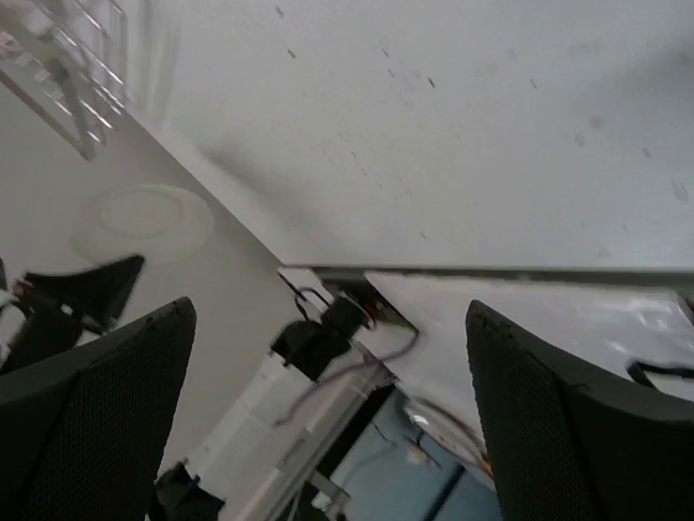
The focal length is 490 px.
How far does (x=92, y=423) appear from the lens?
0.091m

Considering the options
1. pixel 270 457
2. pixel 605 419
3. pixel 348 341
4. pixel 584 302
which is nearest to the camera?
pixel 605 419

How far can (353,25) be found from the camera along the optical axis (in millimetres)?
289

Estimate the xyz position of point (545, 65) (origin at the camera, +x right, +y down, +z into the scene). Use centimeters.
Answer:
(9.3, -9.1, 22.4)

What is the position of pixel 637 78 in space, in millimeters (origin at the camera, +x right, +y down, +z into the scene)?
(122, -76, 200)

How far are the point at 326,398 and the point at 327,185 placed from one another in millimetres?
627

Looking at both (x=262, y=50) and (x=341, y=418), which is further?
(x=341, y=418)

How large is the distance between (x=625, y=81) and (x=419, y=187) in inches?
7.62

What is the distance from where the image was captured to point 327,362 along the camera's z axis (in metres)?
0.706

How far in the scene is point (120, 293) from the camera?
546 millimetres

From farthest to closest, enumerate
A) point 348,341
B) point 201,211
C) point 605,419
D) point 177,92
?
point 348,341 → point 201,211 → point 177,92 → point 605,419

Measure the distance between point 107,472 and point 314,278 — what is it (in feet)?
2.493

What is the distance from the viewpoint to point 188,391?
3.179ft

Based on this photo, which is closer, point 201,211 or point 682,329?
point 682,329

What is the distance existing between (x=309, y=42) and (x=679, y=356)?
32.9cm

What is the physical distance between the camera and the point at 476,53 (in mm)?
245

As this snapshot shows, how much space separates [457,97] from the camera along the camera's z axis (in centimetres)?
27.9

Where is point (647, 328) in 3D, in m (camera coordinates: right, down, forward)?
(0.201, 0.045, 0.321)

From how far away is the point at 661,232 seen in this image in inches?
10.07

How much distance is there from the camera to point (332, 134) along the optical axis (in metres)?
0.412

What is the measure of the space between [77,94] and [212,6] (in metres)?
0.163

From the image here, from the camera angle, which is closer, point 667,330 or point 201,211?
point 667,330

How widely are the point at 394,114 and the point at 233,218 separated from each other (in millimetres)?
717
